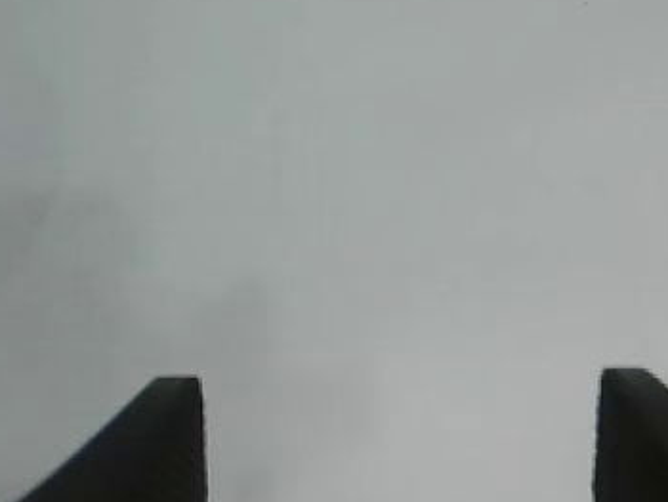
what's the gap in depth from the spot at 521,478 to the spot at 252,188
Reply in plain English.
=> The spot at 252,188 is farther from the camera than the spot at 521,478 by 8.0 centimeters.
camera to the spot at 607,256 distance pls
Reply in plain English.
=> The range from the camera to the spot at 607,256 is 37.1 centimeters.
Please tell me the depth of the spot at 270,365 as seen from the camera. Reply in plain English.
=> From where the picture was taken, the spot at 270,365 is about 35.7 centimeters away.
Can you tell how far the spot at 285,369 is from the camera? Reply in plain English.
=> Looking through the camera, the spot at 285,369 is about 35.5 centimeters away.
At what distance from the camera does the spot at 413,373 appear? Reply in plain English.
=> The scene depth at the spot at 413,373 is 35.0 centimeters.
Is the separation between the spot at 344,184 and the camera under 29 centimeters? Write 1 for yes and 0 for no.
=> 0
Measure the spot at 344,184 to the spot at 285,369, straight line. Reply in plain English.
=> The spot at 285,369 lies at a distance from the spot at 344,184 of about 8.7 centimeters.
